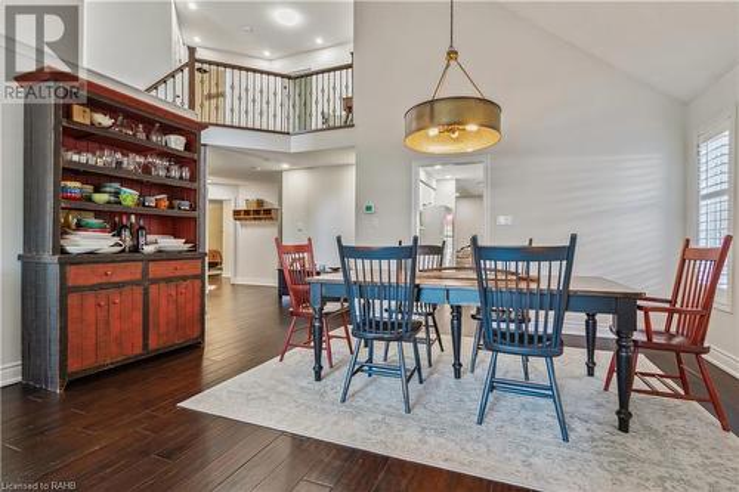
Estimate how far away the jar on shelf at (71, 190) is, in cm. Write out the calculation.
Opposite edges: (60, 190), (83, 190)
True span ≈ 16.9 cm
Apparent span = 83 − 60 = 23 px
Focal length ≈ 370 px
Depth = focal length × true span / apparent span = 370 × 16.9 / 23 = 271.9 cm
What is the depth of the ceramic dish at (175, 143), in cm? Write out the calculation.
Opposite edges: (163, 138), (186, 144)
True span ≈ 21.7 cm
Apparent span = √((186 − 163)² + (144 − 138)²) = 24 px
Depth = focal length × true span / apparent span = 370 × 21.7 / 24 = 334.5 cm
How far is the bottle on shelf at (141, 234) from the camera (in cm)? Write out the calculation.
Opposite edges: (140, 218), (140, 251)
True span ≈ 28.6 cm
Apparent span = 251 − 218 = 33 px
Depth = focal length × true span / apparent span = 370 × 28.6 / 33 = 320.7 cm
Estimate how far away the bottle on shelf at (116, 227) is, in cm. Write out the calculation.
Opposite edges: (116, 215), (115, 236)
True span ≈ 18.2 cm
Apparent span = √((116 − 115)² + (236 − 215)²) = 21 px
Depth = focal length × true span / apparent span = 370 × 18.2 / 21 = 320.7 cm
